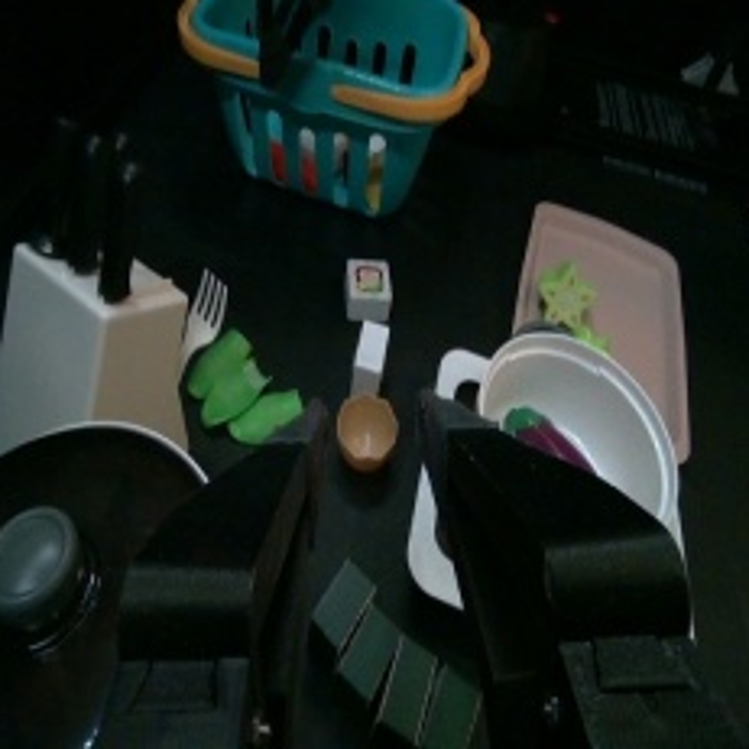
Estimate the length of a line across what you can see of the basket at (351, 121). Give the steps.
True span ≈ 23.2 cm
Edges: (181, 27), (445, 116)
Apparent span = √((445 - 181)² + (116 - 27)²) = 279 px
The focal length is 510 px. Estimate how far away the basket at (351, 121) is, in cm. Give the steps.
Depth = focal length · true span / apparent span = 510 · 23.2 / 279 = 42.4 cm
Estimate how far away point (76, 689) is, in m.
0.143
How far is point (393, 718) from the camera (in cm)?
25.4
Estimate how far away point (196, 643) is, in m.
0.069
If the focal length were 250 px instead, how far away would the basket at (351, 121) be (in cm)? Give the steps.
Depth = focal length · true span / apparent span = 250 · 23.2 / 279 = 20.8 cm
